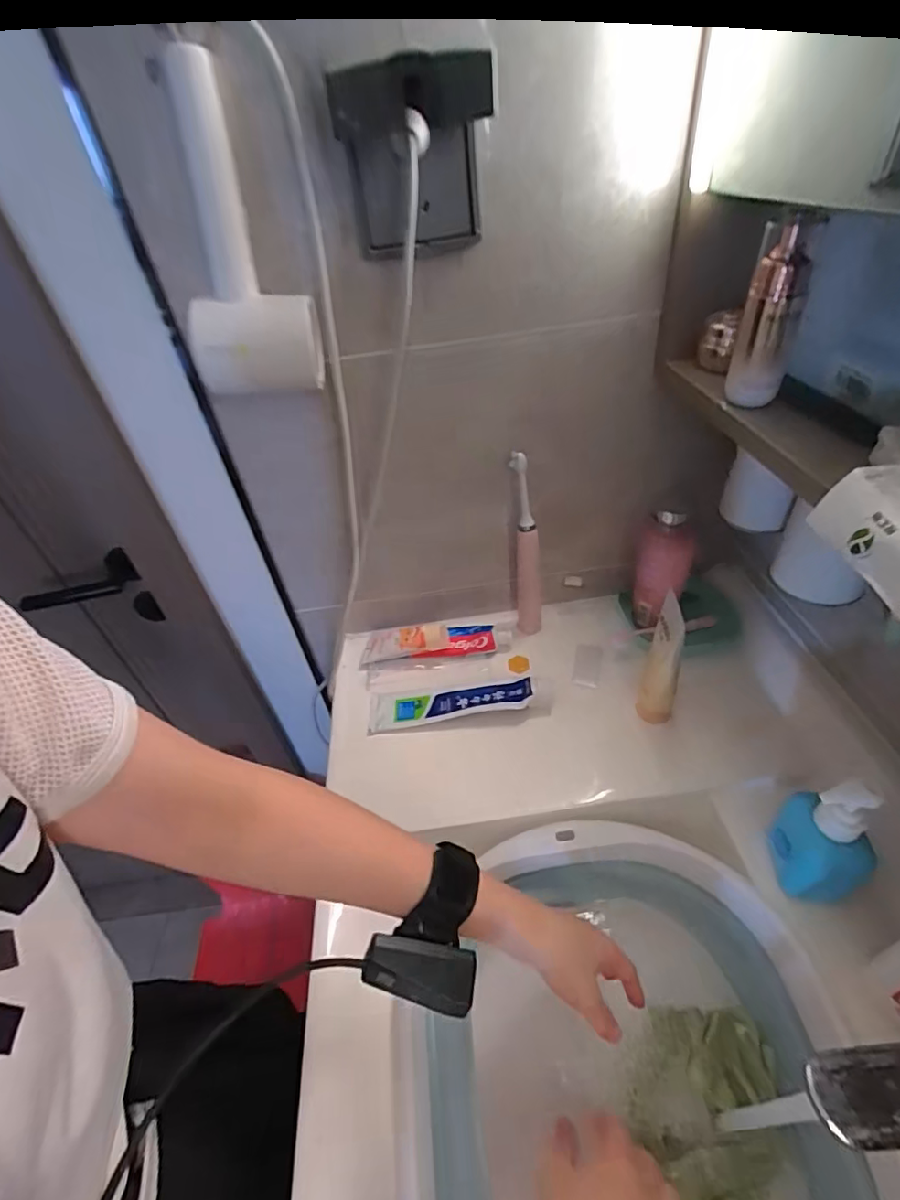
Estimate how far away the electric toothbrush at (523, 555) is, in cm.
63.3
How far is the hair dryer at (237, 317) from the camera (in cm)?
40.0
